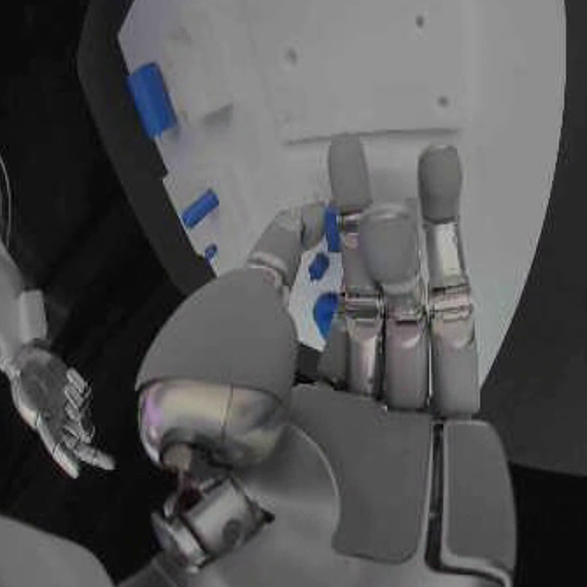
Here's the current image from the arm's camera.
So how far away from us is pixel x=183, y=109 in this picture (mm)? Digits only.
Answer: 174
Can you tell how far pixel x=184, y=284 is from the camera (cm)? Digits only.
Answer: 57.0
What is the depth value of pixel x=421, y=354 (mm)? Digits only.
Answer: 78
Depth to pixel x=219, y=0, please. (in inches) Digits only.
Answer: 3.9
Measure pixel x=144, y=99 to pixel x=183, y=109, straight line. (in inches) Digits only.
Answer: 1.7
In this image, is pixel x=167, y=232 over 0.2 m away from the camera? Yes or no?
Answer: Yes.
